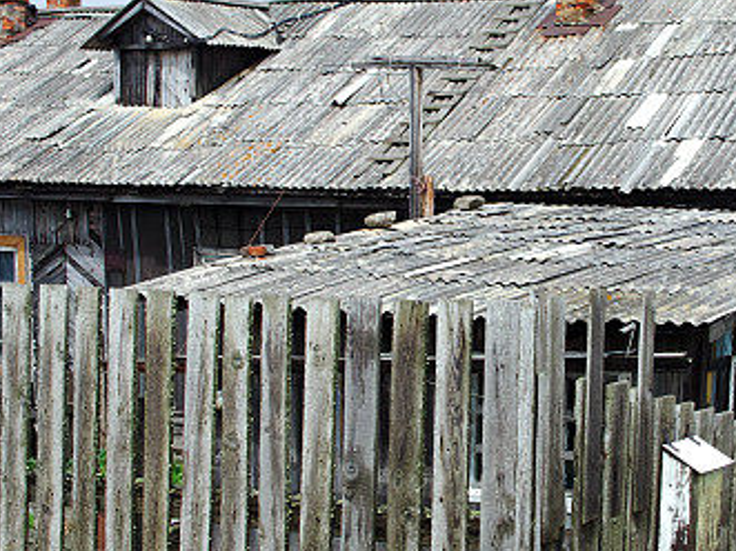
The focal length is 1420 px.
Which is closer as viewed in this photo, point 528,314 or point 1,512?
point 528,314

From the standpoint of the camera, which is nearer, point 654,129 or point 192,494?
point 192,494

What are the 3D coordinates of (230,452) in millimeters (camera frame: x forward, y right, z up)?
(4834, -457, -592)

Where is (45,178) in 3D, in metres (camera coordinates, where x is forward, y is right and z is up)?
(17.13, -3.74, 1.13)

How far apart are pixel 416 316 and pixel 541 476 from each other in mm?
640

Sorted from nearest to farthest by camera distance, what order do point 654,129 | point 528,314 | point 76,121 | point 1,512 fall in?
point 528,314 → point 1,512 → point 654,129 → point 76,121

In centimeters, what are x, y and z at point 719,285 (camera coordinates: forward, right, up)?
(869, 218, -6)

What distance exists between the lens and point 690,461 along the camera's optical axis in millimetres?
4720

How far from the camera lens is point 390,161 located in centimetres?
1548

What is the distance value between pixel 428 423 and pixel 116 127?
13900 millimetres

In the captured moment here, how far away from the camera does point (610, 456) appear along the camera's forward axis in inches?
183

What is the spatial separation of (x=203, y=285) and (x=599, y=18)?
32.2 feet

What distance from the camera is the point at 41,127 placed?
18786 mm

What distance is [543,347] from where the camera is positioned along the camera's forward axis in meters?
4.39

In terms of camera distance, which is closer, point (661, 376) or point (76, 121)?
point (661, 376)

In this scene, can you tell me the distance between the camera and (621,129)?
15.2 m

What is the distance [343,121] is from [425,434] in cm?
1234

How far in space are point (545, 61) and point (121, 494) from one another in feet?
43.1

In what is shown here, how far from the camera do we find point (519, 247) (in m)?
10.6

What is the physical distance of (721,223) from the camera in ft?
39.7

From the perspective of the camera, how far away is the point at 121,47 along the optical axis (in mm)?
19265

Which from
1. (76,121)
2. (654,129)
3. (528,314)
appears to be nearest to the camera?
(528,314)

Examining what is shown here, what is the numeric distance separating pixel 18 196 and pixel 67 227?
0.79 metres
